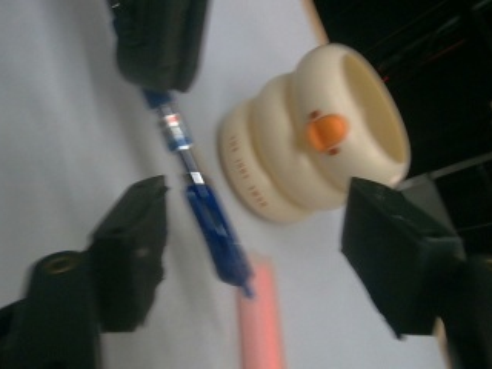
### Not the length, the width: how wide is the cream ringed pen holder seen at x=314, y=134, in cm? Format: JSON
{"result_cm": 13.2}

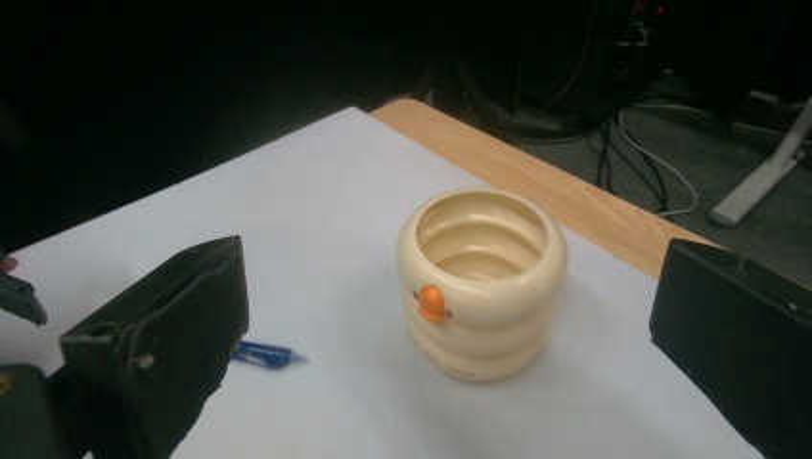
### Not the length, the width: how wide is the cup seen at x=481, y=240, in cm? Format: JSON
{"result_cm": 9.0}

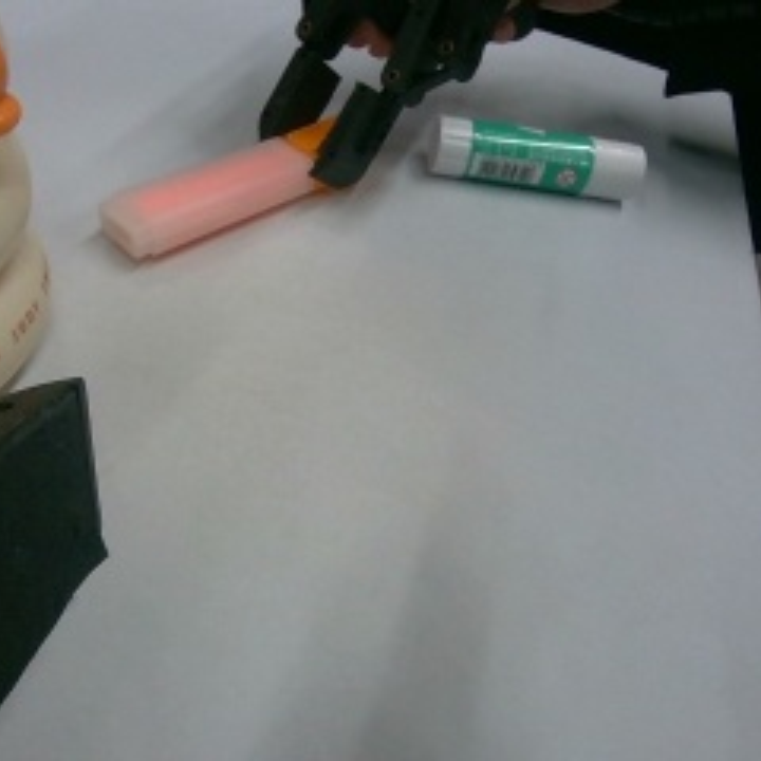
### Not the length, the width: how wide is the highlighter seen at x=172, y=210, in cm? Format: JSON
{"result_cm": 2.4}

